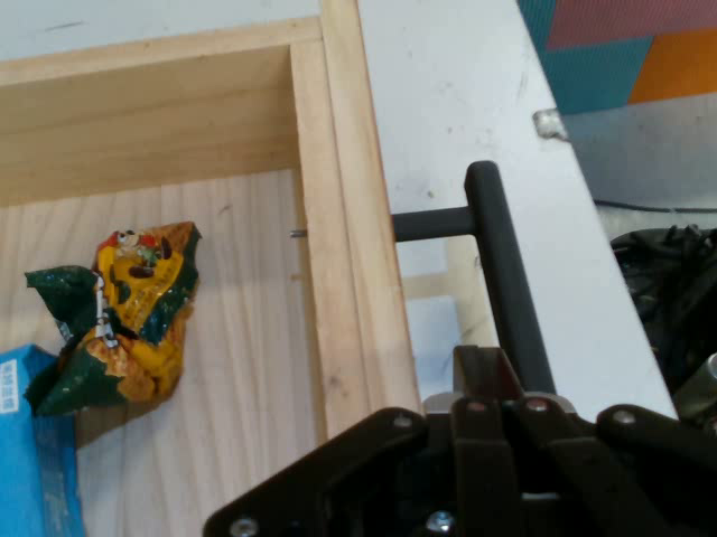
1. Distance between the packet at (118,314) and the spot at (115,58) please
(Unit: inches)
4.3 inches
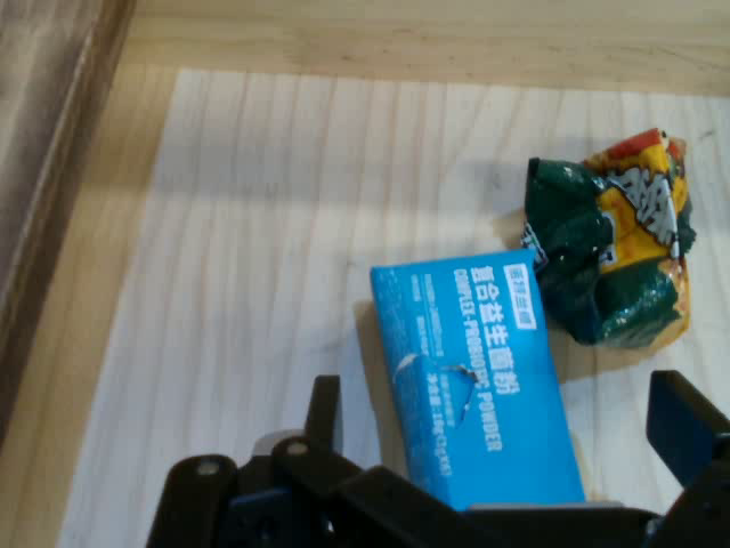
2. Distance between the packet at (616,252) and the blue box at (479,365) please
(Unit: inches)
2.3 inches
